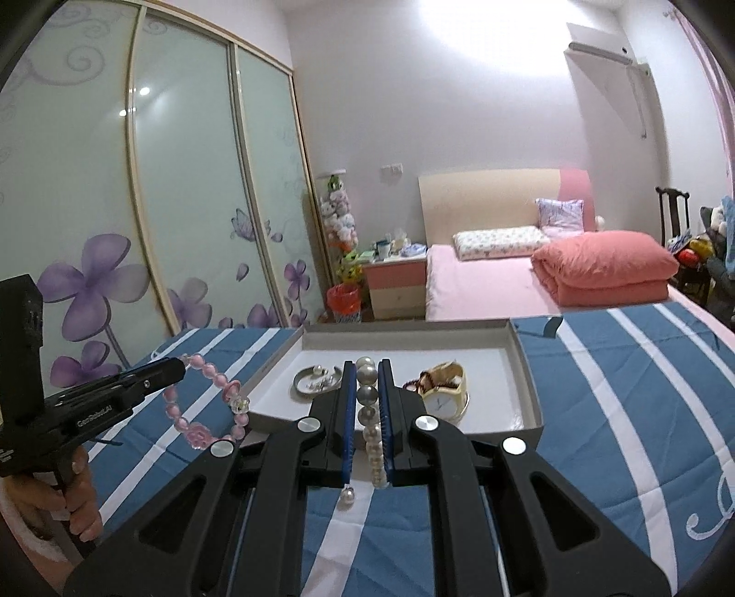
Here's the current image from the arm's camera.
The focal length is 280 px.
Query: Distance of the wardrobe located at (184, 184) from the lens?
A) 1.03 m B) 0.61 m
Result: A
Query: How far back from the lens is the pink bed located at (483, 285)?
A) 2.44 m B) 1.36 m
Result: B
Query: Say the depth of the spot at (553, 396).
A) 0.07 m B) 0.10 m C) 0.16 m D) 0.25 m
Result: D
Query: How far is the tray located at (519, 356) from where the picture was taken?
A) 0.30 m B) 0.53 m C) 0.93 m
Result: A
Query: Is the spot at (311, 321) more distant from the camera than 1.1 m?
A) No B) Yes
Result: B
